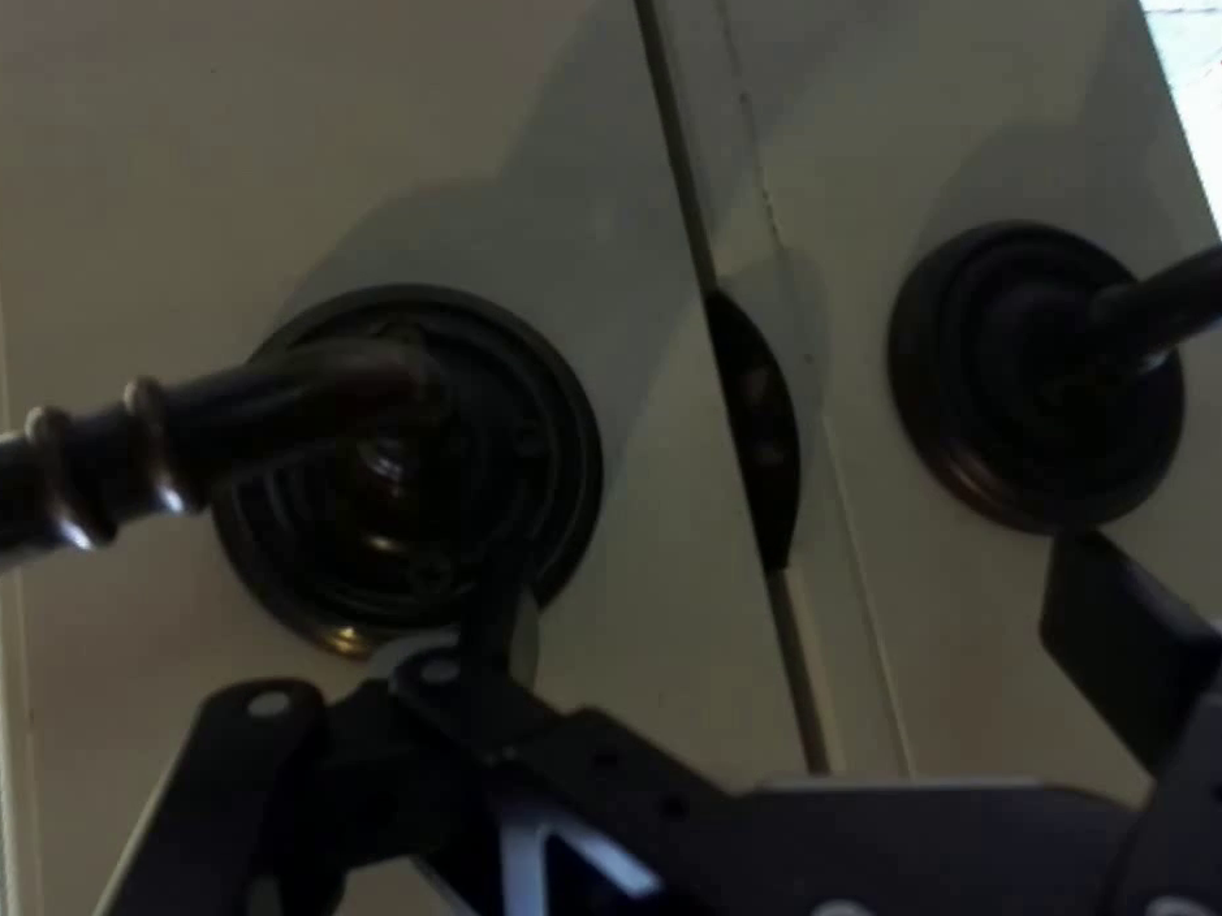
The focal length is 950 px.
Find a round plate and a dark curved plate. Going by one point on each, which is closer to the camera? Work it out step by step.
Round plate: at (555, 409), depth: about 17.2 cm
Dark curved plate: at (761, 427), depth: about 19.3 cm
Compare the depths: 17.2 < 19.3
Answer: round plate
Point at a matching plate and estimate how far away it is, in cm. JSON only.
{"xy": [971, 423], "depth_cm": 19.3}
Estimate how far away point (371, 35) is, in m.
0.20
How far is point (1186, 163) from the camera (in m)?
0.23
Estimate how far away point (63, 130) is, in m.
0.18
